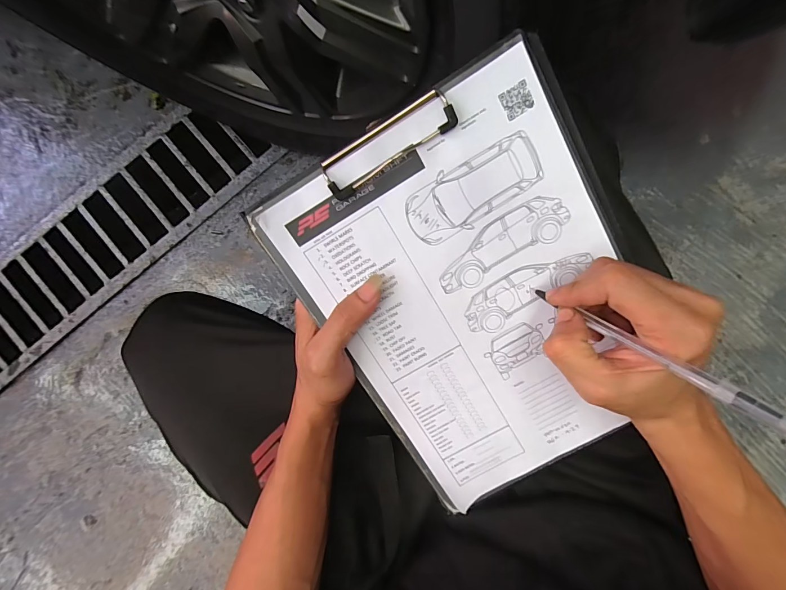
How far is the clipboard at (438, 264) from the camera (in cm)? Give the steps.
Endpoints: (387, 120), (600, 438)
True size: about 29.4 cm
Apparent size = sqrt((600 - 387)^2 + (438 - 120)^2) = 383 px
Focal length: about 350 px
Distance from the camera = focal length * true size / apparent size = 350 * 29.4 / 383 = 26.9 cm
